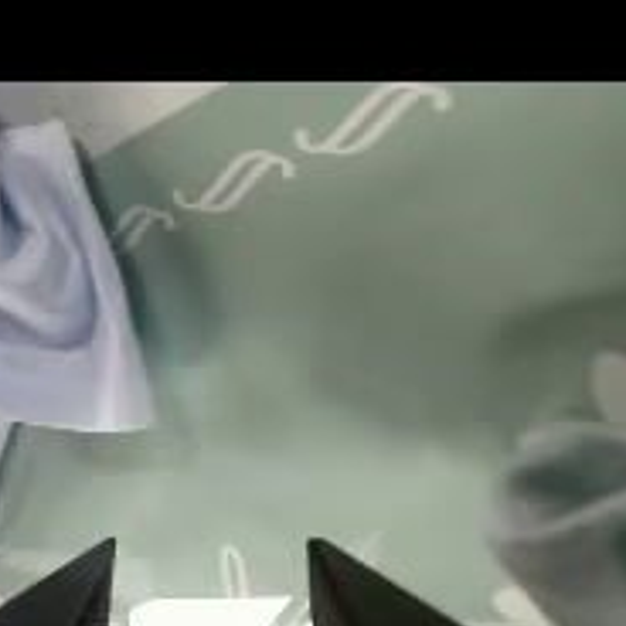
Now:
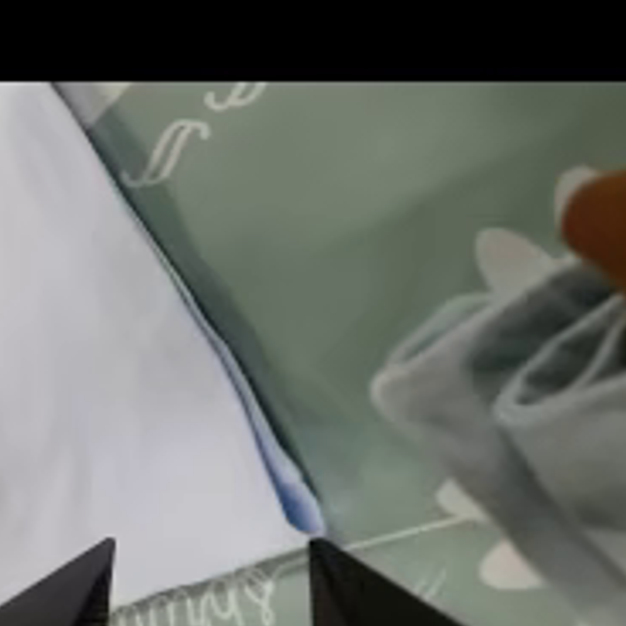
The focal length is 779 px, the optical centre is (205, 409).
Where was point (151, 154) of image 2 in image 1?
[215, 179]
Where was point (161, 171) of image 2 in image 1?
[224, 200]
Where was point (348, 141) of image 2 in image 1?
[467, 224]
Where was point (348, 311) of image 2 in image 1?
[424, 396]
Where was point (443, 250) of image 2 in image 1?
[555, 363]
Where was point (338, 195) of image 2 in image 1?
[440, 278]
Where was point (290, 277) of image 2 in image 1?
[362, 347]
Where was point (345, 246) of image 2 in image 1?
[435, 331]
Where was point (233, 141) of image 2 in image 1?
[322, 189]
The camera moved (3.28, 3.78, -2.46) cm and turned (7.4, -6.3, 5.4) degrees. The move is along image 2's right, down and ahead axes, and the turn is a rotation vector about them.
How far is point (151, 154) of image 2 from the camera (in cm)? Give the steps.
In image 1: (215, 179)
Lens distortion: small
With the camera's turn undone = (215, 179) rotated by (-7.4, 6.3, -5.4) degrees = (283, 280)
Shift in x = 283 - 151 = 132 px
Pixels from centre = 283 - 205 = 78 px
Depth = (focal length · move right - pixels from centre · move ahead) / shift = (779 · 3.28 - 78 · (-2.46)) / 132 = (2555.12 - (-191.88)) / 132 = 2747 / 132 = 20.8 cm
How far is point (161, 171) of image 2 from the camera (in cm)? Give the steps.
In image 1: (224, 200)
Lens distortion: small
With the camera's turn undone = (224, 200) rotated by (-7.4, 6.3, -5.4) degrees = (294, 299)
Shift in x = 294 - 161 = 133 px
Pixels from centre = 294 - 205 = 89 px
Depth = (focal length · move right - pixels from centre · move ahead) / shift = (779 · 3.28 - 89 · (-2.46)) / 133 = (2555.12 - (-218.94)) / 133 = 2774.06 / 133 = 20.9 cm
